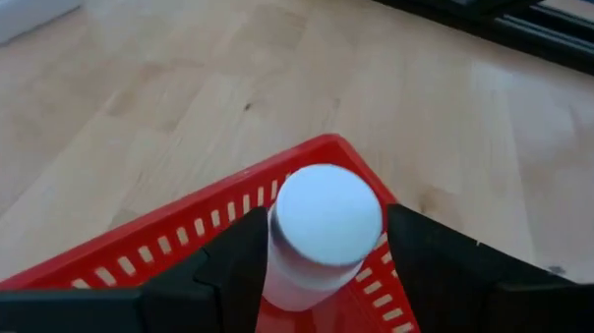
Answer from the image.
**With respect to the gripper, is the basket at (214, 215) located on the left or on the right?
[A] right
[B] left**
[B]

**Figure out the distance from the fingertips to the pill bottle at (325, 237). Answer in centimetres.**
1.4 centimetres

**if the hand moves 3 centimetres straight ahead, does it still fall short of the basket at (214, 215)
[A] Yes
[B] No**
[B]

